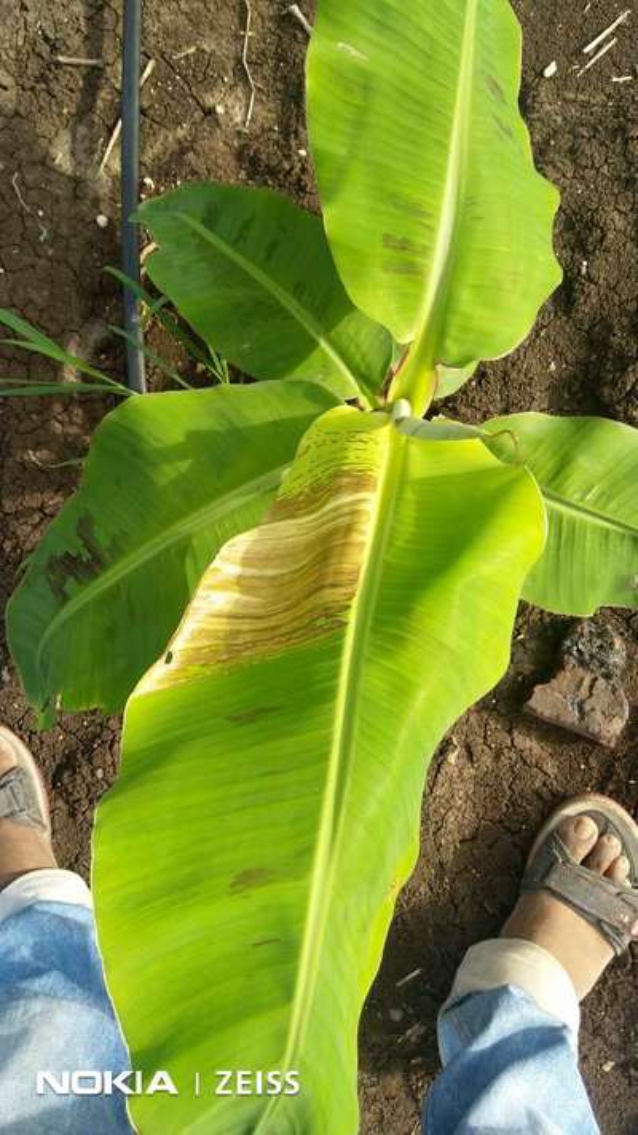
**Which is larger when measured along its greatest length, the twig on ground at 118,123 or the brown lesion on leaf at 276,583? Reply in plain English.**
It'd be the brown lesion on leaf.

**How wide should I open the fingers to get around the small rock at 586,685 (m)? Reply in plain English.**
0.12 m

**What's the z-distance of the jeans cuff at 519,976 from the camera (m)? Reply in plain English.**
Approximately 1.74 m.

